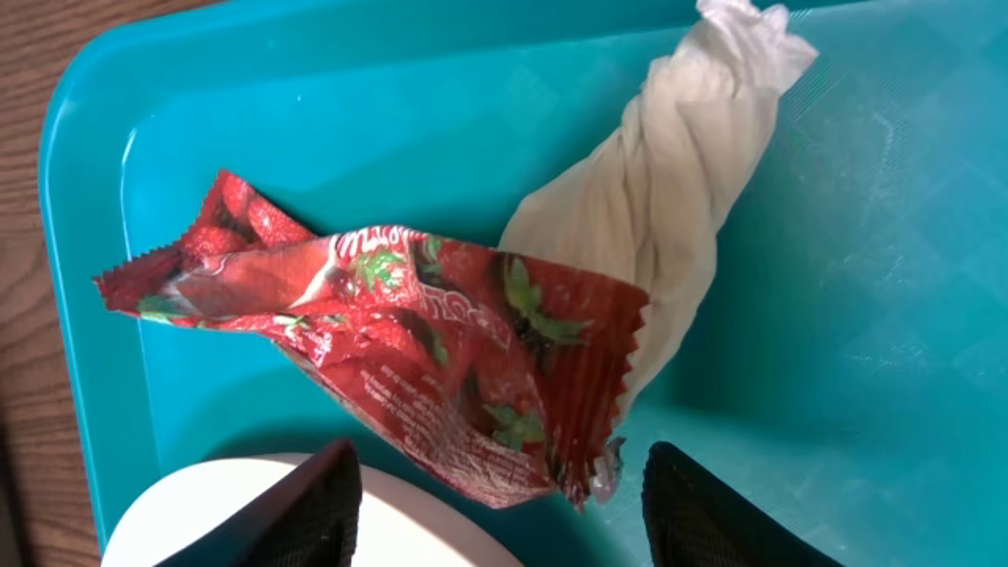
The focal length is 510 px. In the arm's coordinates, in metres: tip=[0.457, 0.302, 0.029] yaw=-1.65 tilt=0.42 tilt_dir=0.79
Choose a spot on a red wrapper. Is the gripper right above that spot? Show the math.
Red wrapper: pixel (463, 339)
Where the gripper would land: (498, 468)
Offset right in the image ≈ -0.005 m
Offset up in the image ≈ 0.026 m
Image right, in the arm's axes = (cos(yaw), sin(yaw)) = (cos(-1.65), sin(-1.65)) = (-0.079, -0.997)
Image up, in the arm's axes = (-sin(yaw), cos(yaw)) = (0.997, -0.079)
Move = offset right × image right + offset up × image up = -0.005 × (-0.079, -0.997) + 0.026 × (0.997, -0.079) = (0.026, 0.003) m
New position = tip + move = (0.457, 0.302) + (0.026, 0.003) = (0.483, 0.305) m
Distance to move = √(0.026² + 0.003²) = 0.026 m
Lined up (within 0.02 m)? 0.026 ≥ 0.02, so no
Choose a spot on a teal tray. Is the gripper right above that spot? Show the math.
Teal tray: pixel (397, 111)
Where the gripper would land: (498, 468)
Offset right in the image ≈ -0.038 m
Offset up in the image ≈ 0.071 m
Image right, in the arm's axes = (cos(yaw), sin(yaw)) = (cos(-1.65), sin(-1.65)) = (-0.079, -0.997)
Image up, in the arm's axes = (-sin(yaw), cos(yaw)) = (0.997, -0.079)
Move = offset right × image right + offset up × image up = -0.038 × (-0.079, -0.997) + 0.071 × (0.997, -0.079) = (0.074, 0.032) m
New position = tip + move = (0.457, 0.302) + (0.074, 0.032) = (0.531, 0.334) m
Distance to move = √(0.074² + 0.032²) = 0.081 m
Lined up (within 0.02 m)? 0.081 ≥ 0.02, so no
